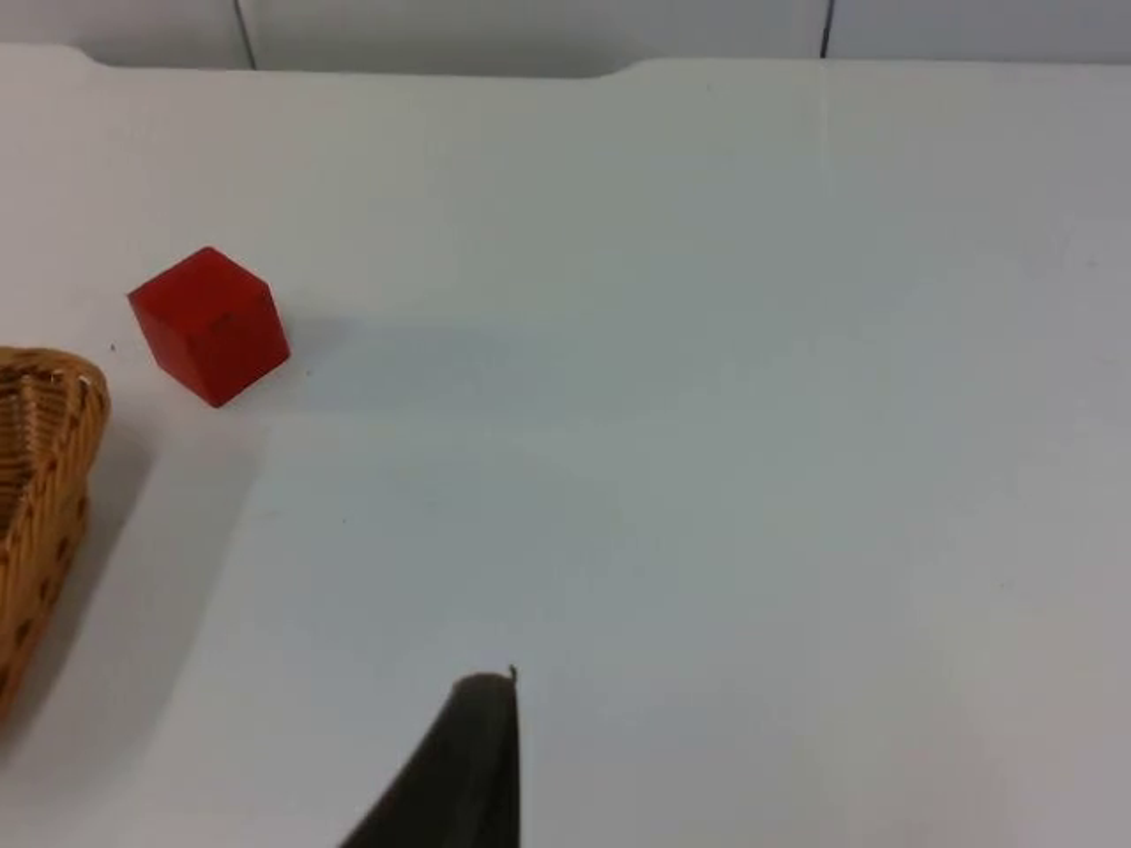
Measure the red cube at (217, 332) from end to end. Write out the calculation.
Actual size: about 6.6 cm
Edge pixels: (175, 266), (250, 384)
Size in the image = sqrt((250 - 175)^2 + (384 - 266)^2) = 140 px
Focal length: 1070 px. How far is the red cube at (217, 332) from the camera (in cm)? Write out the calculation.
Depth = focal length * actual size / size in the image = 1070 * 6.6 / 140 = 50.4 cm
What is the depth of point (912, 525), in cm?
47.4
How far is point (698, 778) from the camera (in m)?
0.40
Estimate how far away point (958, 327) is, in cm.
55.5
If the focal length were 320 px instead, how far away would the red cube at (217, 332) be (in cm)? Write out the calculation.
Depth = focal length * actual size / size in the image = 320 * 6.6 / 140 = 15.1 cm
